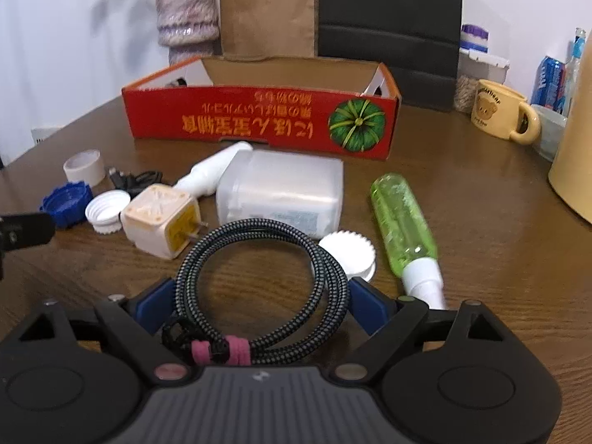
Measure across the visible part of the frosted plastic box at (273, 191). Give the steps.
Actual span ≈ 8.1 cm
Opposite edges: (218, 184), (342, 200)
Span in the image = √((342 - 218)² + (200 - 184)²) = 125 px
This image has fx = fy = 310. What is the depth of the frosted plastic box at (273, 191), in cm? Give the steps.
Depth = focal length × actual span / span in the image = 310 × 8.1 / 125 = 20.1 cm
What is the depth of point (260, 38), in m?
0.538
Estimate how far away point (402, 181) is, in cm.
22.0
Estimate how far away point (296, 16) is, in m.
0.494
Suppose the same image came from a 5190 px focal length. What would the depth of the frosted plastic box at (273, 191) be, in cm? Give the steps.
Depth = focal length × actual span / span in the image = 5190 × 8.1 / 125 = 336.3 cm
